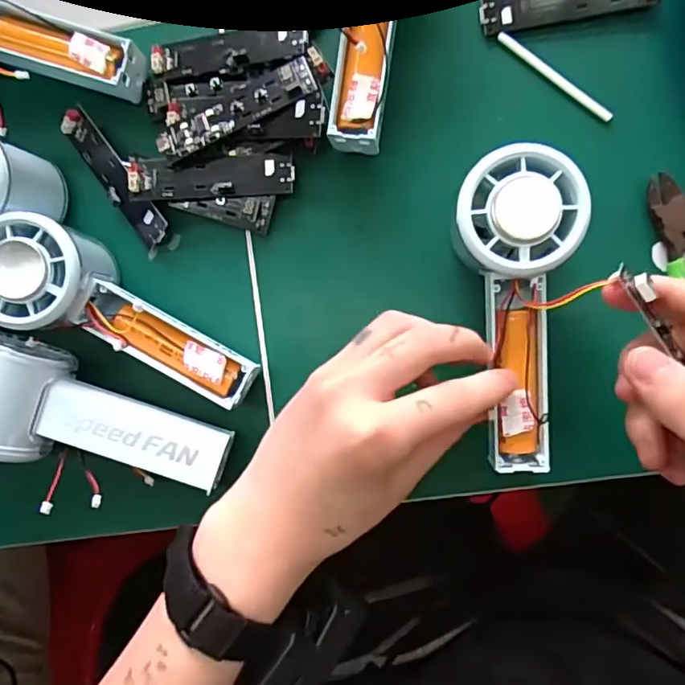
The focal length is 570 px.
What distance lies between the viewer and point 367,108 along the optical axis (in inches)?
11.58

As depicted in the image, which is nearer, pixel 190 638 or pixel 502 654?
pixel 190 638

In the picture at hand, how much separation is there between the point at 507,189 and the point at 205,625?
0.235 meters

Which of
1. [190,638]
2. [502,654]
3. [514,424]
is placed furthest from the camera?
[502,654]

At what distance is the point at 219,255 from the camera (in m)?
0.330

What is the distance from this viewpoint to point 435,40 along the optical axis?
32.0 centimetres

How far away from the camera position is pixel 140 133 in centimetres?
33.3

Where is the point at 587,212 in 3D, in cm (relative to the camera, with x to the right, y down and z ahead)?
(10.9, -5.8, 25.1)

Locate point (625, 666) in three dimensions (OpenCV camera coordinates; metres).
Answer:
(0.168, 0.192, 0.337)

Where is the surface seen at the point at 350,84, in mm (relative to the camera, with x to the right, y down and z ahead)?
(4, -134, 296)

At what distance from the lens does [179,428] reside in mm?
302

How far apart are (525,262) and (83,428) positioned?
9.35 inches

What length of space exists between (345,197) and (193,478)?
175mm

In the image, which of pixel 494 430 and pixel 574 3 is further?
pixel 574 3

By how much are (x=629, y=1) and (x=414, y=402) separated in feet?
0.825

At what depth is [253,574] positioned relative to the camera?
25.4 cm

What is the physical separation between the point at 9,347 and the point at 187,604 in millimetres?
159

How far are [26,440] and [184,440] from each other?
0.274 feet

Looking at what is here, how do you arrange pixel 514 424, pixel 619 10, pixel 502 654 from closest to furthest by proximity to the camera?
pixel 514 424 < pixel 619 10 < pixel 502 654

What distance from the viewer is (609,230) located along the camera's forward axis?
311 millimetres

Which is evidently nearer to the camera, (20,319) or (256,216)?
(20,319)

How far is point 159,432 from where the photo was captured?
30.0 centimetres

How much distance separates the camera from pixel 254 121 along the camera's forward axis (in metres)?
0.309
